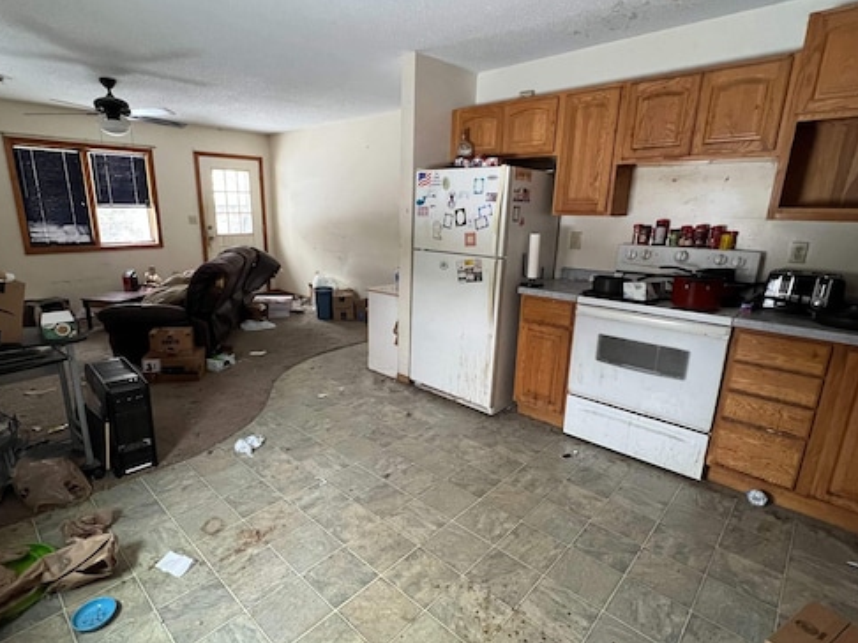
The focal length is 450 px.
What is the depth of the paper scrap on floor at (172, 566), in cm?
182.6
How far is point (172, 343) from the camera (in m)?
3.71
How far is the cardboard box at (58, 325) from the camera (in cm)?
217.4
